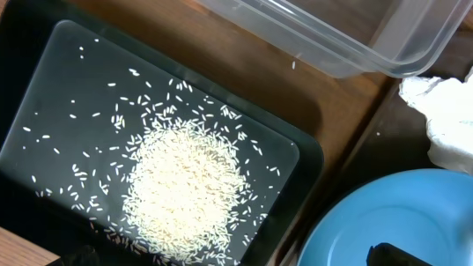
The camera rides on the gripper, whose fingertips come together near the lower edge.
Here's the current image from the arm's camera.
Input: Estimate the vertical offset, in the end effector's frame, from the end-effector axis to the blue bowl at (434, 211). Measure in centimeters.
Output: Go 8.4 cm down.
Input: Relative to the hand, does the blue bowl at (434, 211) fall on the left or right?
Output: Going by the photo, right.
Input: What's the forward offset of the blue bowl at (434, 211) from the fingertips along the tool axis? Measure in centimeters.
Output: About 14.0 cm.
